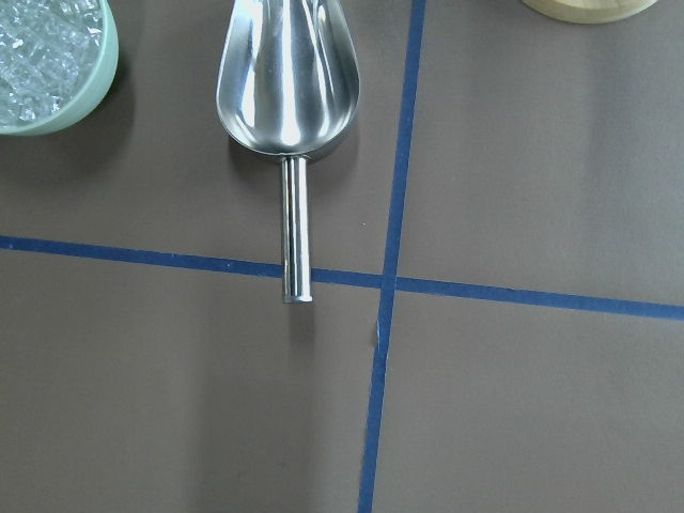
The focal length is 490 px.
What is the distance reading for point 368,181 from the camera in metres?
0.365

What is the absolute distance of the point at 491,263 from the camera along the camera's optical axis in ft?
1.172

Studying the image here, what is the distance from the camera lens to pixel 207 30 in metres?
0.377

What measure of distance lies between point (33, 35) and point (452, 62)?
298 mm

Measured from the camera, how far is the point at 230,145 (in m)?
0.371

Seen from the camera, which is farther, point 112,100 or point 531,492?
point 112,100

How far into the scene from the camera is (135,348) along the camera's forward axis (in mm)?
367

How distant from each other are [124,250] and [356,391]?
0.202 metres

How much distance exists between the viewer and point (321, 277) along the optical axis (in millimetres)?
363

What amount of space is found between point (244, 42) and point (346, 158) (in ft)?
0.355

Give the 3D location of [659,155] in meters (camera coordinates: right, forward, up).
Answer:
(0.228, 0.355, 0.072)

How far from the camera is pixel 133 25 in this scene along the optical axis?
380 mm

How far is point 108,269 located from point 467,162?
279 millimetres

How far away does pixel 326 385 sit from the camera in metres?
0.358

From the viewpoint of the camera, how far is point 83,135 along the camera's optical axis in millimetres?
377

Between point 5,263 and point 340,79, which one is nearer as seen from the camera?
point 340,79

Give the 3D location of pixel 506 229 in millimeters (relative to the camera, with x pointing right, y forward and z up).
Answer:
(118, 358, 19)

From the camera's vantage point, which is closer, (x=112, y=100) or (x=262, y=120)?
(x=262, y=120)

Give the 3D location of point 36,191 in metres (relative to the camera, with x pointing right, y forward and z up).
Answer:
(-0.234, 0.377, 0.048)

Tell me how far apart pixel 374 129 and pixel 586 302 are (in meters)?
0.197

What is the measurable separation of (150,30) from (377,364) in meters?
0.307
